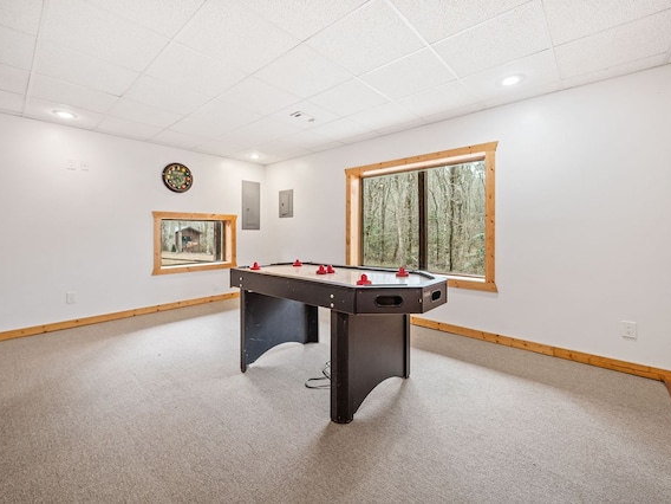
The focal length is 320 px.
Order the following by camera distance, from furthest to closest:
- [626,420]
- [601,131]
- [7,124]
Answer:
1. [7,124]
2. [601,131]
3. [626,420]

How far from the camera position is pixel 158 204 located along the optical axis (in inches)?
189

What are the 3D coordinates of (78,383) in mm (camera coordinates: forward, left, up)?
(2485, 2049, -1049)

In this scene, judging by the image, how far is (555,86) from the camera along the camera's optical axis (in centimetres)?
310

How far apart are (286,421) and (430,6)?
2.76 m

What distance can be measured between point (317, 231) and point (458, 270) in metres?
2.30

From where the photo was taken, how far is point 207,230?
19.0 feet

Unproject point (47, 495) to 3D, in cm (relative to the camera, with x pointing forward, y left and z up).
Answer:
(143, 132, -111)

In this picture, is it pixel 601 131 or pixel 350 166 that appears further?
pixel 350 166

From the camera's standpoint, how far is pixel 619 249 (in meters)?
2.93

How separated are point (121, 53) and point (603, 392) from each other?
178 inches

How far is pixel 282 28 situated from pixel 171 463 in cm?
272

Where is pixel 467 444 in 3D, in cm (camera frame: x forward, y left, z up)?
(188, -76, -111)

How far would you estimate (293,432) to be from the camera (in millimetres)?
1956

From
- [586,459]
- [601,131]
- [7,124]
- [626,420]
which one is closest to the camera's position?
[586,459]

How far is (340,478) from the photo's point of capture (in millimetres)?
1593

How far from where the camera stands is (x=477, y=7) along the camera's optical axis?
201cm

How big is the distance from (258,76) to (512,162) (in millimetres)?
2717

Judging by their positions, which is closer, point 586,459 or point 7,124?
point 586,459

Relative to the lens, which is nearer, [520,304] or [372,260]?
[520,304]

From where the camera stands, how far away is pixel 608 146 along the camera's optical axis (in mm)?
2954

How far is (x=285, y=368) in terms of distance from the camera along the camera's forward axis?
2.86 m

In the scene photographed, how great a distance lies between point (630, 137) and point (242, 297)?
11.9 feet
